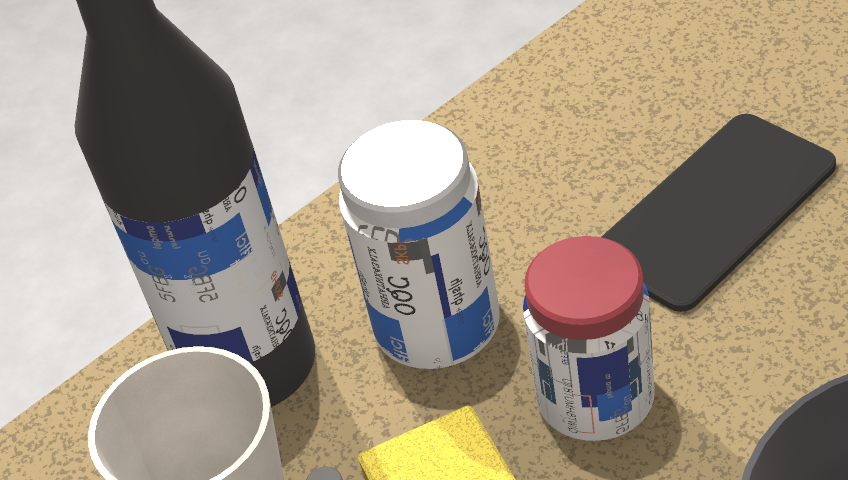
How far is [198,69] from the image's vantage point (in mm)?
666

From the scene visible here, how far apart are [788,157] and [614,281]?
0.694 feet

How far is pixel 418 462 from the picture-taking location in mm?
726

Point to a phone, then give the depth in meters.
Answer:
(719,207), 0.837 meters

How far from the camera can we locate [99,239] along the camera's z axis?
190.1cm

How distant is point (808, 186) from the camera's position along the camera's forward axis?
838 millimetres

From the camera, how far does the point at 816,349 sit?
770mm

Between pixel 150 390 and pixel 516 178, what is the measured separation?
0.29 m

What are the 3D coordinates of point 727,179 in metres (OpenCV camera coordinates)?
(0.173, -0.035, 0.851)

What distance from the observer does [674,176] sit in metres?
0.86

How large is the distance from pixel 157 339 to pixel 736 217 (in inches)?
13.08

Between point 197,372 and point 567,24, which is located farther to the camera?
point 567,24

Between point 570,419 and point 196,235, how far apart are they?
205mm

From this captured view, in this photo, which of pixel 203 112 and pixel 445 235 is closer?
pixel 203 112

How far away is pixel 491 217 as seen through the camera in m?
0.87

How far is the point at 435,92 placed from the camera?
200.0cm

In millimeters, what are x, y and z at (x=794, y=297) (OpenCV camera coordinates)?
(198, 31, 796)

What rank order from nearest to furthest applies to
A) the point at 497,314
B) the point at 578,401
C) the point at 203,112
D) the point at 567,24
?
the point at 203,112
the point at 578,401
the point at 497,314
the point at 567,24
